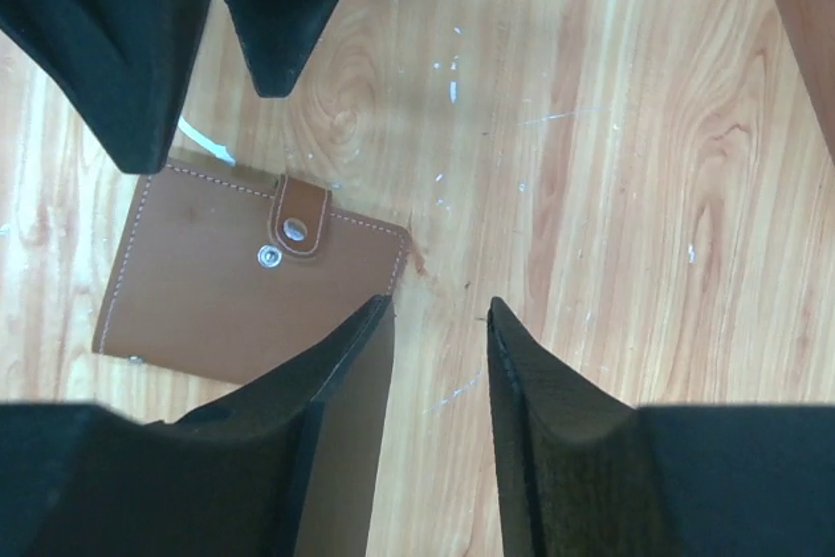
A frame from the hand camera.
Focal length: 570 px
gripper tip distance to the brown leather card holder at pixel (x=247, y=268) ... 105 millimeters
